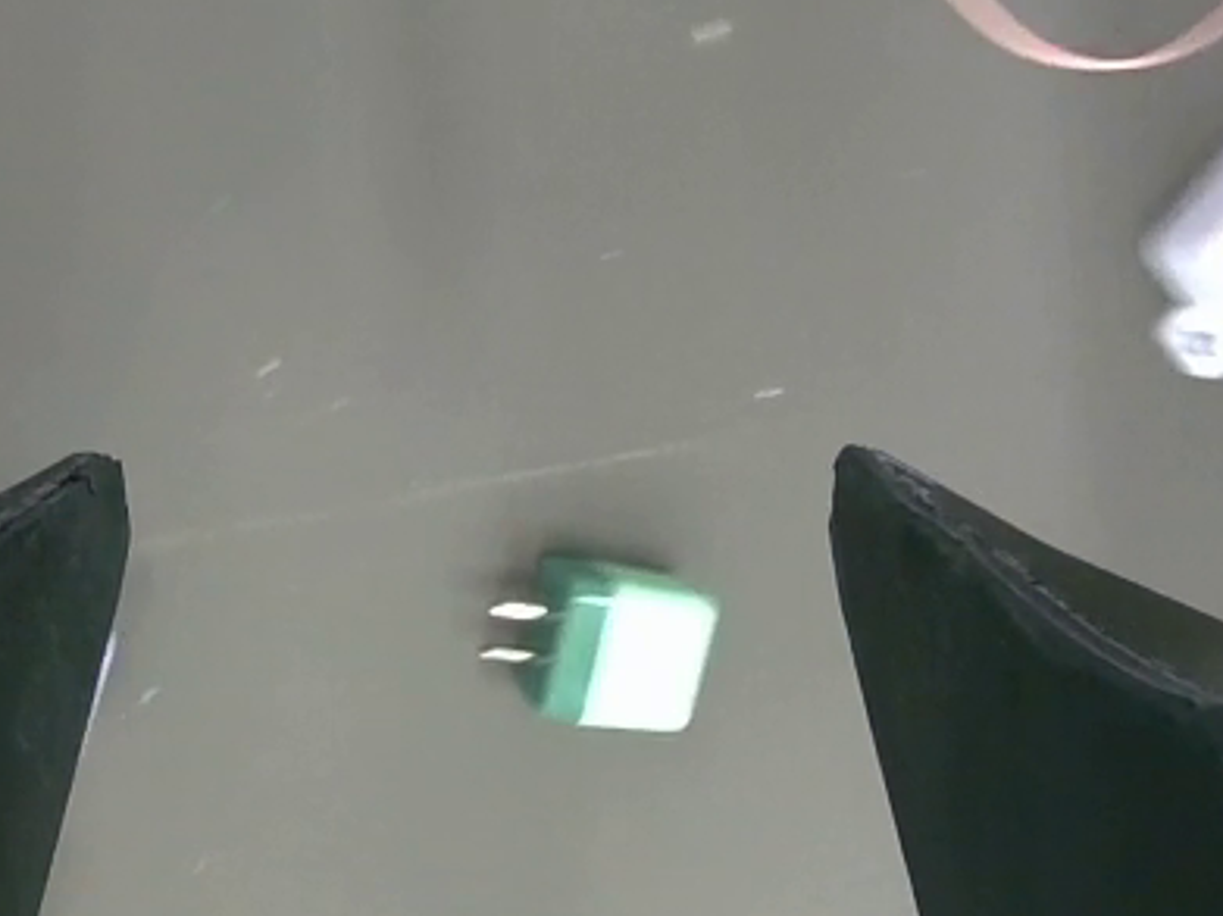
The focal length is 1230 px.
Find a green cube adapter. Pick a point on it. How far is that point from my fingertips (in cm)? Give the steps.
Where the fingertips would meet: pixel (474, 478), depth ≈ 14.9 cm
Green cube adapter: pixel (614, 645), depth ≈ 33.1 cm
Forward = object depth − fingertip depth = 33.1 − 14.9 = 18.2 cm
Right of the fingertips ≈ 3.9 cm
Down from the fingertips ≈ 6.9 cm
Distance = √(forward² + right² + down²) = √(18.2² + 3.9² + 6.9²) = 19.9 cm
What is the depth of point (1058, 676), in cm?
8.9
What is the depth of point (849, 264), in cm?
36.8
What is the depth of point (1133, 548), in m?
0.408
